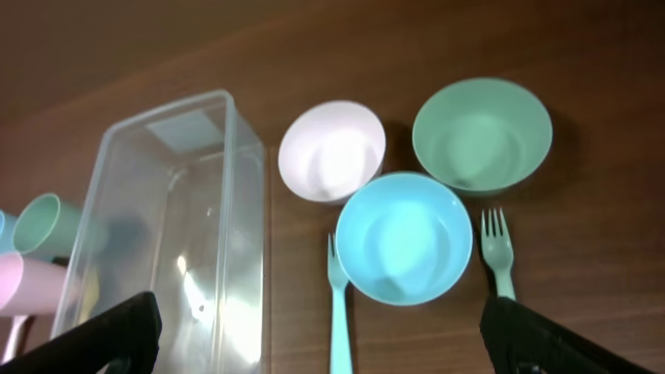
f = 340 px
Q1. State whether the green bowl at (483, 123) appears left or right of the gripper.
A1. Right.

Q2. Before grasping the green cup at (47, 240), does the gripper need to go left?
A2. Yes.

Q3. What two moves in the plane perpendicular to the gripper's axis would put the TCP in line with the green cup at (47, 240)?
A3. Left by 33.3 centimetres / down by 15.0 centimetres.

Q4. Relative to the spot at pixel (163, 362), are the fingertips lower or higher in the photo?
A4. Higher.

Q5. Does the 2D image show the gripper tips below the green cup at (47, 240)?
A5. Yes.

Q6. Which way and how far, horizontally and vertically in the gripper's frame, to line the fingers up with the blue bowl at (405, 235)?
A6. Right by 7.6 centimetres / down by 11.6 centimetres.

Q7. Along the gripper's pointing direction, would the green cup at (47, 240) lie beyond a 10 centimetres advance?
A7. Yes.

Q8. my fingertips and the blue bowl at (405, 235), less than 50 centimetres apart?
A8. Yes.

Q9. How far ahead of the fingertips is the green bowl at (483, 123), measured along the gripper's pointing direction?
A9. Roughly 29.1 centimetres.

